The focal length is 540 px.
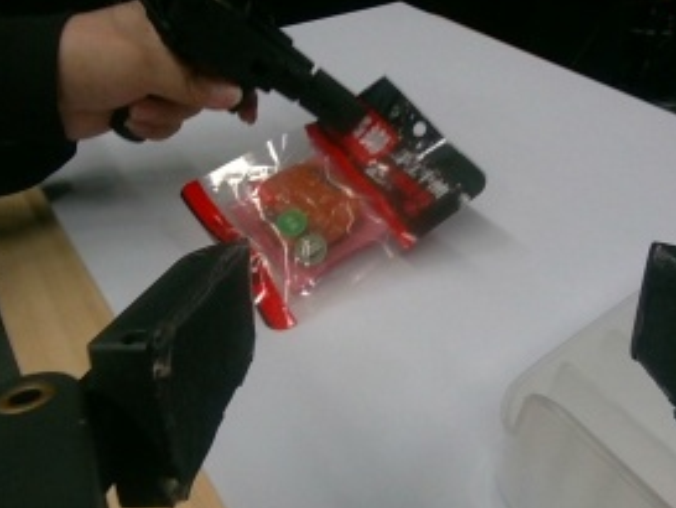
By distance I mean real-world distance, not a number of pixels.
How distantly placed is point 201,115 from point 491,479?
0.386 meters

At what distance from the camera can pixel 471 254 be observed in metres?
0.339

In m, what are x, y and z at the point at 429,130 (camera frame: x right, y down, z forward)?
(0.058, -0.078, 0.333)

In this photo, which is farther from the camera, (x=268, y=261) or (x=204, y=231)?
(x=204, y=231)

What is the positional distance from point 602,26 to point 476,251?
60.25 inches

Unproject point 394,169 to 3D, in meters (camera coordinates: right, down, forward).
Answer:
(0.037, -0.053, 0.336)

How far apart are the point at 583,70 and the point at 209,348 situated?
6.014 feet

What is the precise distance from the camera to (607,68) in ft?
5.432

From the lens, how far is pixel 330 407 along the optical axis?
26.1 centimetres

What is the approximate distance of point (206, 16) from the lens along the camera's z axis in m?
0.276

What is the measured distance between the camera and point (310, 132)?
1.169 feet

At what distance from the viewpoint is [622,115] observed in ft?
1.573

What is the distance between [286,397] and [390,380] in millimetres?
52

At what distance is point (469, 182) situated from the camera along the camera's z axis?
32.7 centimetres

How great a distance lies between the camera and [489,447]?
0.787 ft

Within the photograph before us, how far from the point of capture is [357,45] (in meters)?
0.609

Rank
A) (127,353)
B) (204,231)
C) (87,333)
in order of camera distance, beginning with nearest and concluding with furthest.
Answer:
(127,353) → (87,333) → (204,231)

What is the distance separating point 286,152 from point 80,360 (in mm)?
169

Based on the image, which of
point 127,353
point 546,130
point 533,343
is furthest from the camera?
point 546,130

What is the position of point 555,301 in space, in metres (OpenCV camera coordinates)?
(0.129, 0.028, 0.306)

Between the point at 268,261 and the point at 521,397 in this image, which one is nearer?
the point at 521,397

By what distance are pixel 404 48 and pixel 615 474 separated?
0.544m

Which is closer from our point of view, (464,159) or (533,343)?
(533,343)
